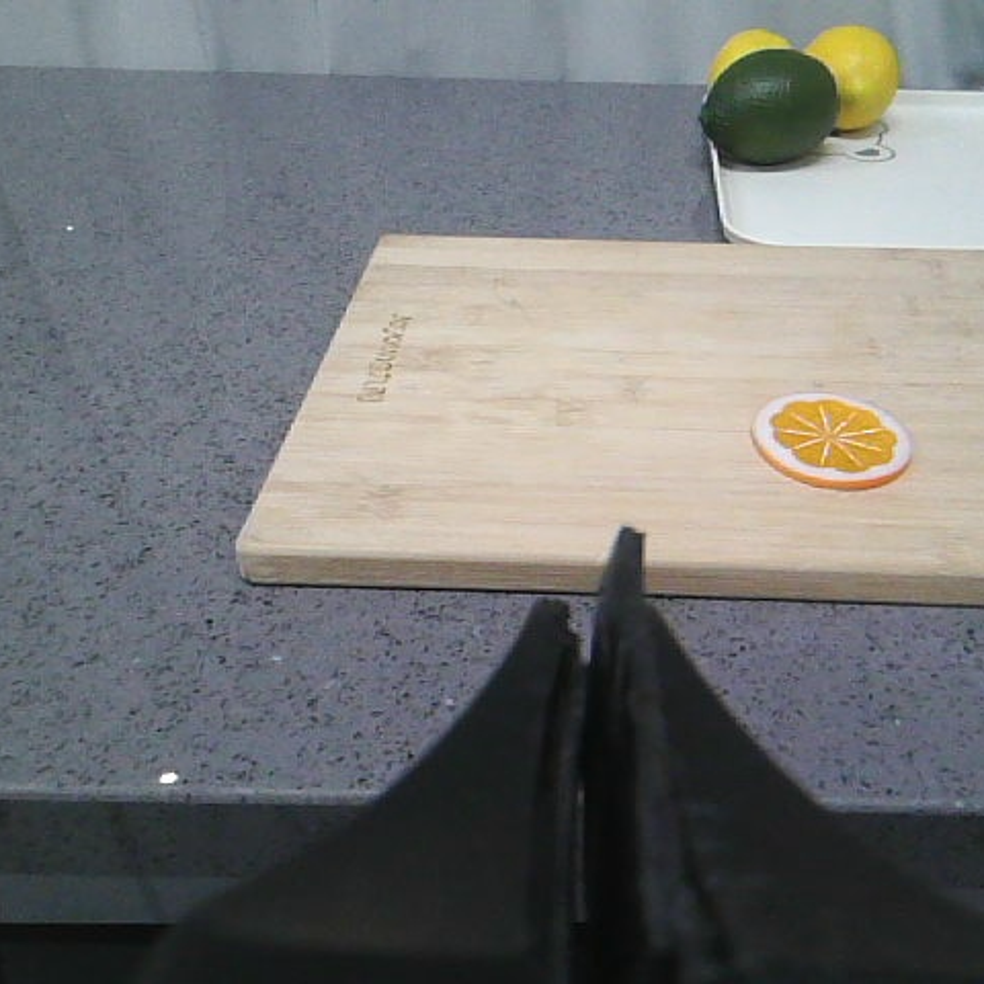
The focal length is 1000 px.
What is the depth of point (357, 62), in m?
0.788
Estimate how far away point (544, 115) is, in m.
0.725
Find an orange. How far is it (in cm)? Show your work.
Pixel: (833, 441)
Endpoints: (753, 425), (910, 457)
Size in the image = sqrt((910 - 753)^2 + (457 - 425)^2) = 160 px
Real size ≈ 5.8 cm
Distance = focal length * real size / size in the image = 1000 * 5.8 / 160 = 36.2 cm
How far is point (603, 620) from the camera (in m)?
0.123
